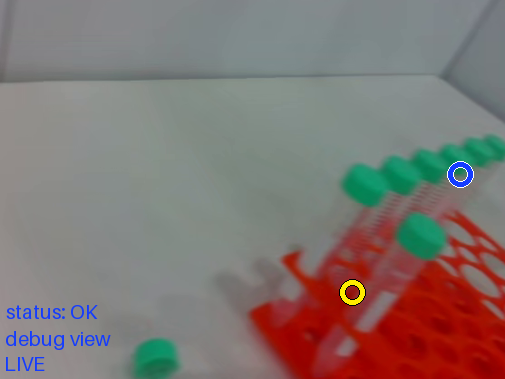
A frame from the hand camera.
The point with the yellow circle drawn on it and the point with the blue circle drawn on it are 104 mm apart.
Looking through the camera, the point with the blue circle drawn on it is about 339 mm away.
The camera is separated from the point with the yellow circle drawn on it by 299 mm.
